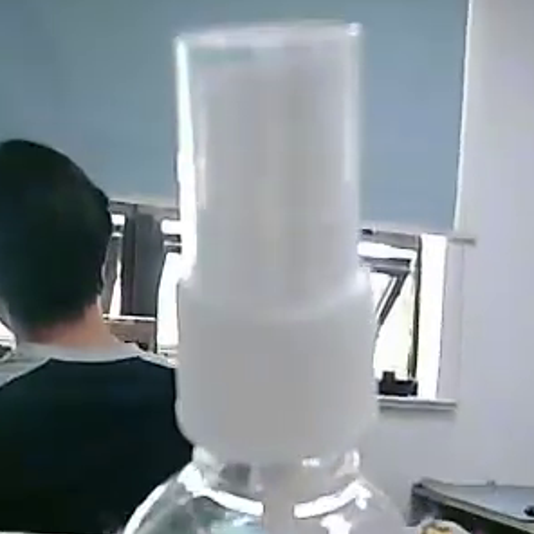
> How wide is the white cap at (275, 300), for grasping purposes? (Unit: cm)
I'd put it at 2.0 cm.
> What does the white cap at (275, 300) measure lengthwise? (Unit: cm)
around 4.8 cm
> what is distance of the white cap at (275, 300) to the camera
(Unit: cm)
Somewhere near 9.2 cm.
